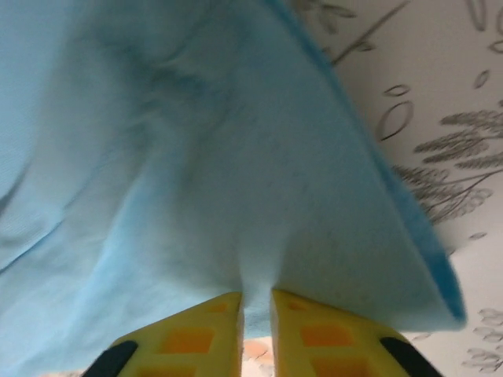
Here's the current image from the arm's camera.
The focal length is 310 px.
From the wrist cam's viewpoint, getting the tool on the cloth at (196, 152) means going up.
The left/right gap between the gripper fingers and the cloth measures 15 millimetres left.
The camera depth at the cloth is 75 millimetres.
